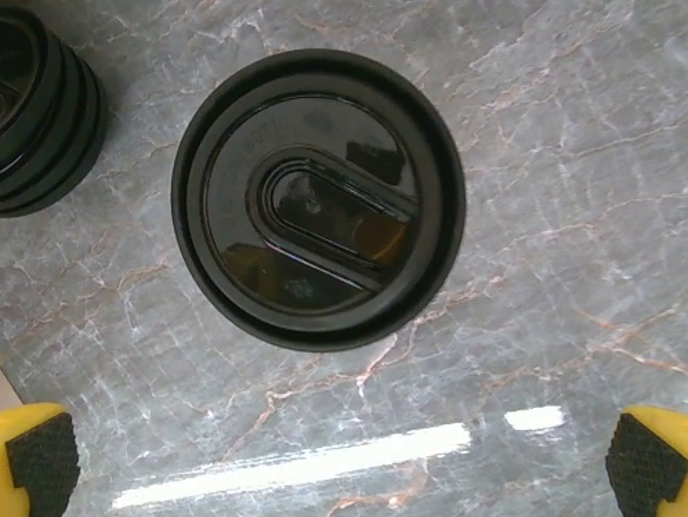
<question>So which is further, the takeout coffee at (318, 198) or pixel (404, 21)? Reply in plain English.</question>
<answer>Pixel (404, 21) is farther.</answer>
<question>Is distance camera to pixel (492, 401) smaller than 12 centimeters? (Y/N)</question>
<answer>N.</answer>
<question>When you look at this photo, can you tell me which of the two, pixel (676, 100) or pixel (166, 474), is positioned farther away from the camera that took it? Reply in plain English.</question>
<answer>Pixel (166, 474), it's more distant.</answer>
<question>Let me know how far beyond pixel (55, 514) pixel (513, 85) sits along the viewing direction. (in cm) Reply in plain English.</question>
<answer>By about 17 centimeters.</answer>
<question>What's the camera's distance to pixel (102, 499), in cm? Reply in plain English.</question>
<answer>Roughly 30 centimeters.</answer>
